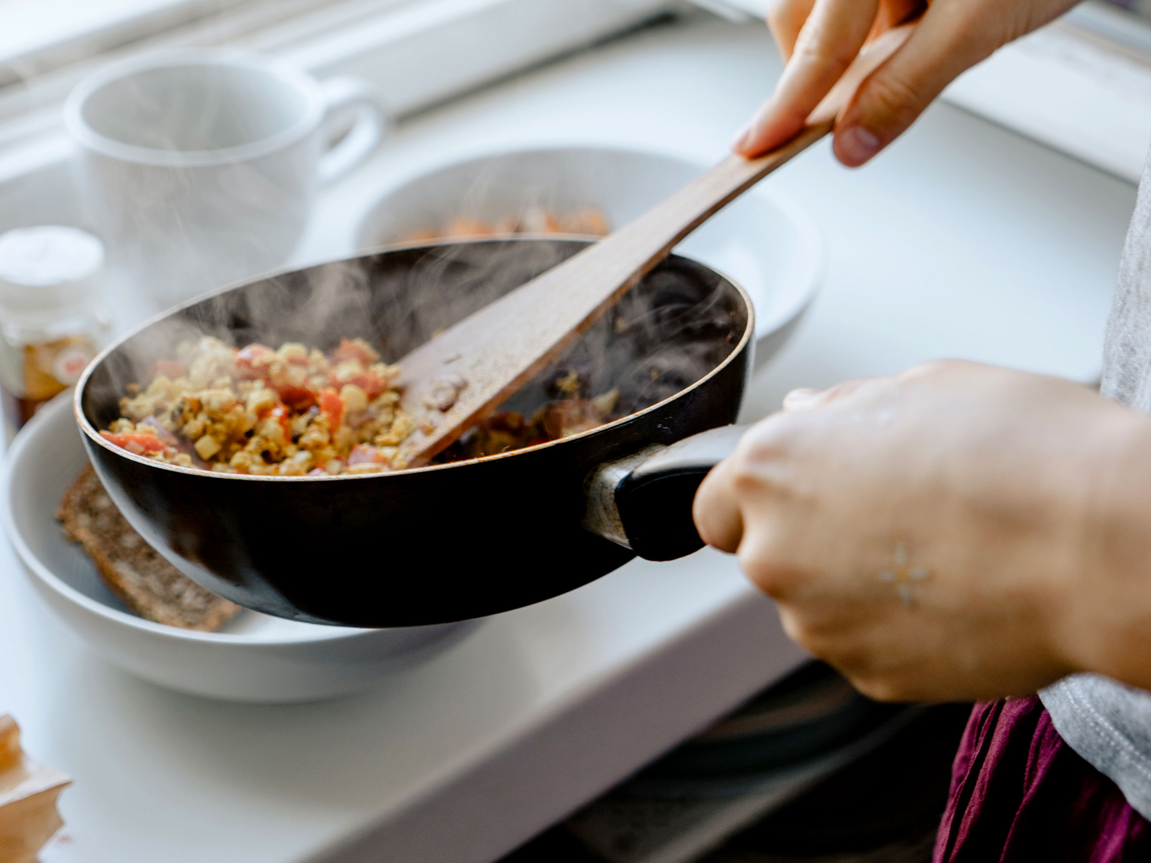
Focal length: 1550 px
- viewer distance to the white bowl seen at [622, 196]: 76 cm
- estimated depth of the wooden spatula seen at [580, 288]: 53 cm
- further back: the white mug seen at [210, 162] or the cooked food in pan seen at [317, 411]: the white mug
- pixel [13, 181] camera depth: 74 cm
